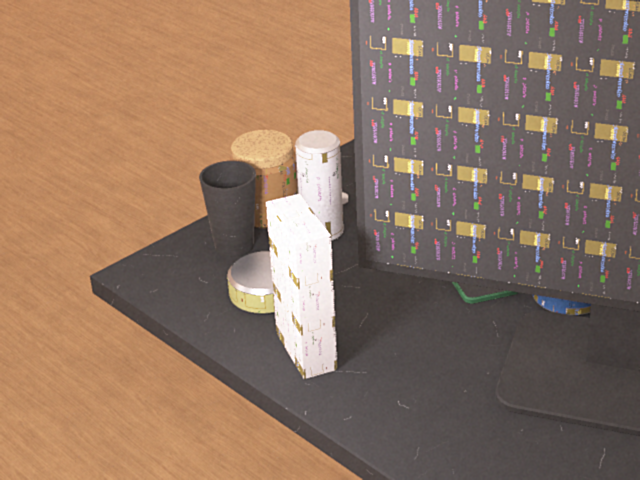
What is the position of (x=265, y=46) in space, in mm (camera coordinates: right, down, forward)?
(-163, -578, 3819)

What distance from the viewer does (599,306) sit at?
131.2 centimetres

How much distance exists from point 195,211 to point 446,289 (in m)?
1.64

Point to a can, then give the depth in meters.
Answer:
(321, 178), 1.529 meters

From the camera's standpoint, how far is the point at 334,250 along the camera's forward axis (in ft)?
5.15

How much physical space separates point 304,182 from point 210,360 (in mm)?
260

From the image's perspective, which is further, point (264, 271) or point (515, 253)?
point (264, 271)

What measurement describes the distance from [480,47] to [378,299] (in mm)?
394

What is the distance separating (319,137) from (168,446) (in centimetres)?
102.9

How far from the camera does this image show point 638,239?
4.076ft

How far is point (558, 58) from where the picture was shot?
1167mm

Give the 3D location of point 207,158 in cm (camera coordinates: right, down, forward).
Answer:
(-28.8, -20.9, 327.5)

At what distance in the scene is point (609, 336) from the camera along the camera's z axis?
1328mm

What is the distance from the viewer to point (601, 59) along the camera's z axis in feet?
3.79

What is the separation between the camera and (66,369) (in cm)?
258.7

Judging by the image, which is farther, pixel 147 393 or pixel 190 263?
pixel 147 393

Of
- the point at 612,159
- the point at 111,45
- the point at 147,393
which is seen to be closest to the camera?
the point at 612,159

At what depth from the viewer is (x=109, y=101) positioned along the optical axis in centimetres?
356.6
